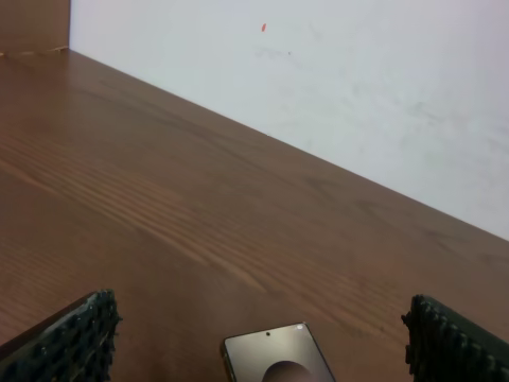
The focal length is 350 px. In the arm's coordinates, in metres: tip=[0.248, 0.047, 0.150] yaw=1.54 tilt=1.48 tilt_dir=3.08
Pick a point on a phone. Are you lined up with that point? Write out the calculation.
Phone: at (275, 354)
Spot straight below the gripper: below the picture
Offset right in the picture ≈ 0.057 m
Offset up in the picture ≈ 0.092 m
Picture right, in the arm's axes = (cos(yaw), sin(yaw)) = (cos(1.54), sin(1.54)) = (0.031, 1.000)
Picture up, in the arm's axes = (-sin(yaw), cos(yaw)) = (-1.000, 0.031)
Move = offset right × picture right + offset up × picture up = 0.057 × (0.031, 1.000) + 0.092 × (-1.000, 0.031) = (-0.090, 0.060) m
New position = tip + move = (0.248, 0.047) + (-0.090, 0.060) = (0.158, 0.107) m
Length of the move = √((-0.090)² + 0.060²) = 0.108 m
Lined up (within 0.02 m)? 0.108 ≥ 0.02, so no
